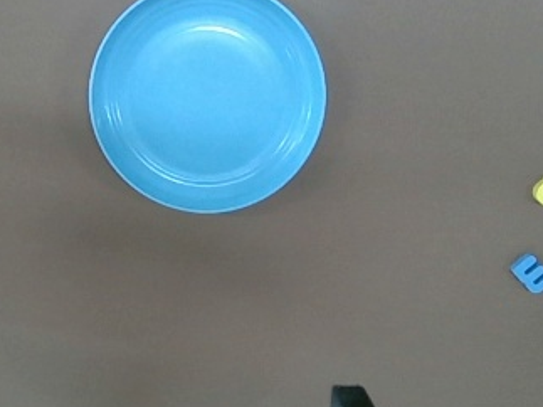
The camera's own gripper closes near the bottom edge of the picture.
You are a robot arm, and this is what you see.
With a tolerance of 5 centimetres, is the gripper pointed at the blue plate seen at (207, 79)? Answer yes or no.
no
